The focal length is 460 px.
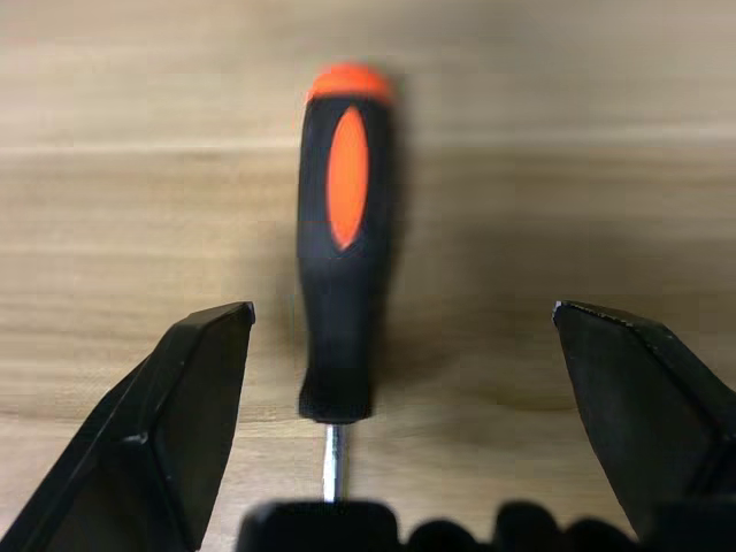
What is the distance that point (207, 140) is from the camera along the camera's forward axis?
0.474ft

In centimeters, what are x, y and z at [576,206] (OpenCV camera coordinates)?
(6.0, -2.1, 13.1)

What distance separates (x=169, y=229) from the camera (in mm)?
141

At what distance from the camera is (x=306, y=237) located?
11.8cm

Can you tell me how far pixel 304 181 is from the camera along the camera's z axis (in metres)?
0.12

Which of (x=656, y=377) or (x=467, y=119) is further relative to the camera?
(x=467, y=119)

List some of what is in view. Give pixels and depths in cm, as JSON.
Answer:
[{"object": "screwdriver", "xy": [343, 230], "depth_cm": 11.5}]

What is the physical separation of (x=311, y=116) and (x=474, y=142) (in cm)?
5.0

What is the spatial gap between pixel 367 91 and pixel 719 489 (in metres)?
0.11

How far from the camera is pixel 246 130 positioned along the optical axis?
0.14 meters

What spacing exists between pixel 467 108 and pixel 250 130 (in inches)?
2.69

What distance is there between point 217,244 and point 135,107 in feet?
0.19

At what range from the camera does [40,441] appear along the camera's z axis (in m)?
0.13

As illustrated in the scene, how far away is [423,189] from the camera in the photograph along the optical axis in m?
0.14

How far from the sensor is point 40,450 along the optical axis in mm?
134

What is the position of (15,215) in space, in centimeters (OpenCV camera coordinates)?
(-11.5, -2.0, 14.7)
